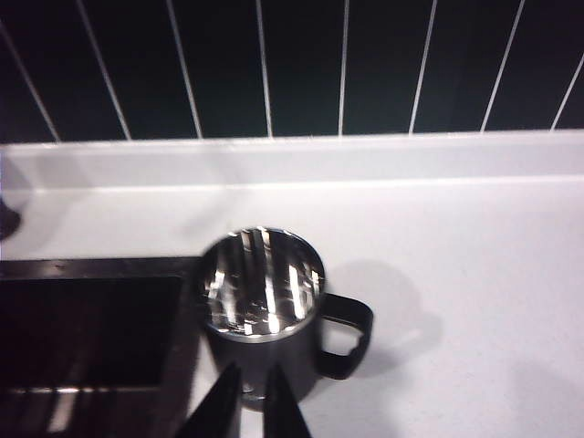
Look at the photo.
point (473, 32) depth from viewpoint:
38 centimetres
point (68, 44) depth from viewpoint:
39 centimetres
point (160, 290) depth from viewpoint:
39 centimetres
